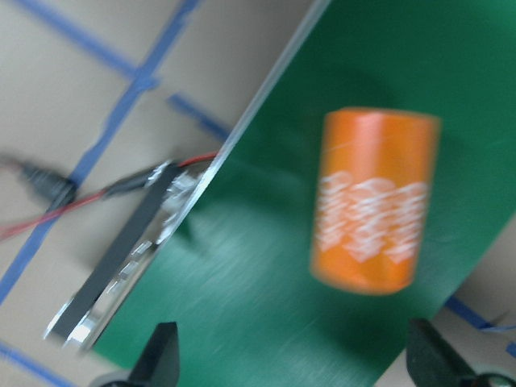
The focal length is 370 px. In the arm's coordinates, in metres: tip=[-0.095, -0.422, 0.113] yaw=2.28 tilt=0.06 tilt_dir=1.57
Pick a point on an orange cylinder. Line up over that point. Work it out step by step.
Orange cylinder: at (379, 152)
Going straight down, the gripper lands at: (278, 284)
Gap right in the picture ≈ 0.047 m
Gap up in the picture ≈ 0.073 m
Picture right, in the arm's axes = (cos(yaw), sin(yaw)) = (cos(2.28), sin(2.28)) = (-0.651, 0.759)
Picture up, in the arm's axes = (-sin(yaw), cos(yaw)) = (-0.759, -0.651)
Move = gap right × picture right + gap up × picture up = 0.047 × (-0.651, 0.759) + 0.073 × (-0.759, -0.651) = (-0.086, -0.012) m
New position = tip + move = (-0.095, -0.422) + (-0.086, -0.012) = (-0.181, -0.434) m
Distance to move = √((-0.086)² + (-0.012)²) = 0.087 m
Lined up to begin with (within 0.02 m)? 0.087 ≥ 0.02, so no
